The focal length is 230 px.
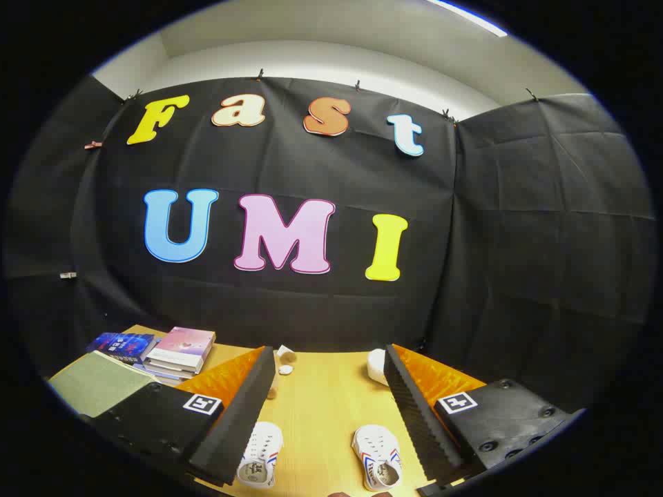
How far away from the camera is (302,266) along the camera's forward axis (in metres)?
0.845

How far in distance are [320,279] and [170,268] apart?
0.617 m

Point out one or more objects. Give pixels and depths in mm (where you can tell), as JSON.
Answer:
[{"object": "wooden table", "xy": [320, 406], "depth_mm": 425}, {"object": "white ceiling", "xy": [319, 21]}]

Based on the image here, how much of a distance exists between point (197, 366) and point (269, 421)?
0.787ft

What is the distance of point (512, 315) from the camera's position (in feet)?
2.082

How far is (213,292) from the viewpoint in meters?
0.773

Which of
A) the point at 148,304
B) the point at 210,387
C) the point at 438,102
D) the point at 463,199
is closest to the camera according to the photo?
the point at 210,387

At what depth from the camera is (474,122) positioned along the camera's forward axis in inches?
36.01

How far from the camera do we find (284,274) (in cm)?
82.8

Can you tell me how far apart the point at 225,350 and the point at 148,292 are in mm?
457

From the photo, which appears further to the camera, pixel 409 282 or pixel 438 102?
pixel 438 102

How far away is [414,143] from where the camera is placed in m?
0.993

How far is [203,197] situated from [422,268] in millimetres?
983

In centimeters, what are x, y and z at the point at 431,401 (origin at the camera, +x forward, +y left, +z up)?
(6.9, -4.3, -7.5)

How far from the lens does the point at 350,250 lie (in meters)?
0.889

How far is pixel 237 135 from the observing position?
2.582 ft

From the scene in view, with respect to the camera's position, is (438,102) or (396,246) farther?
(438,102)

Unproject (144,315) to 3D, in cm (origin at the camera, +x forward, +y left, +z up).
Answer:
(74.2, 87.2, -34.1)
